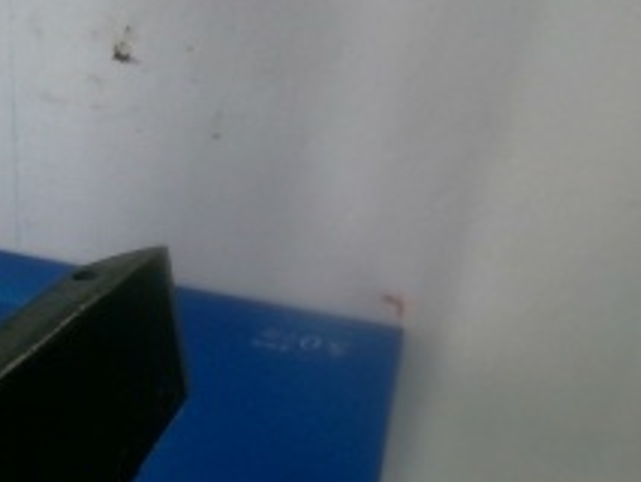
whats closer to the camera pixel (594,167) or pixel (10,260)
Tell me briefly.
The nearer one is pixel (594,167).
How far is pixel (263,112) from me, looking through this camera? Tell me briefly.
It's 248 mm away.
Estimate the camera's range to pixel (121,134). Tell me briefly.
It's about 261 mm away.
Is the separation between pixel (419,302) and the camera under 130 mm?
No.
How far is pixel (627,447) from where the picture was taken? Tell me briefly.
Somewhere near 261 mm.
how far away is pixel (302,341) from pixel (263,112)
Tell me briefly.
I'd say 85 mm.
What's the distance from my viewpoint to pixel (302,341)? Tell me briefly.
Around 242 mm.
Taking depth into account, what's the distance between pixel (121,134) and pixel (627,447)? Tell me briefly.
That's roughly 240 mm.
